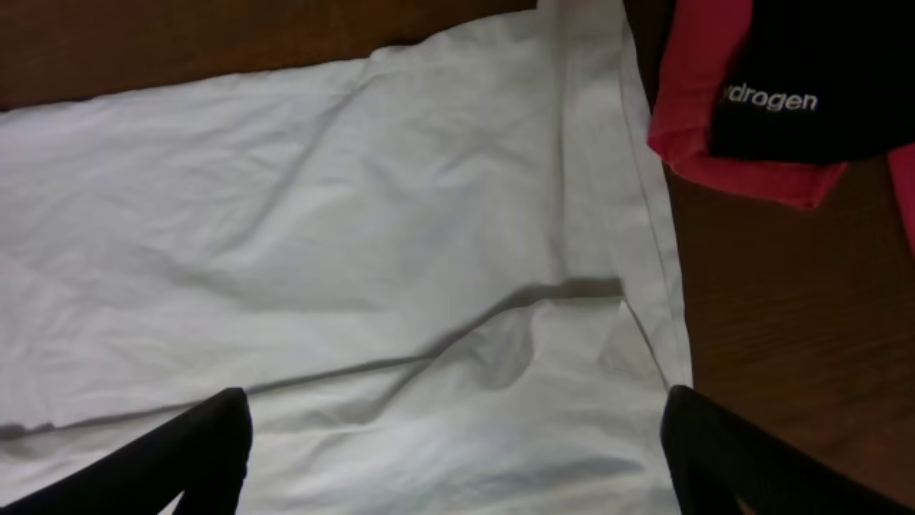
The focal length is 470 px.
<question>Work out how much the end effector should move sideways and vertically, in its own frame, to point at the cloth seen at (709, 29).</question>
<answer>The gripper should go 13.0 centimetres to the right and 7.9 centimetres up.</answer>
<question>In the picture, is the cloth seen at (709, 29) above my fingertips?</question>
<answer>Yes.</answer>
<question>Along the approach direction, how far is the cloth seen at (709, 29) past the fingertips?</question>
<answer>19.1 centimetres.</answer>
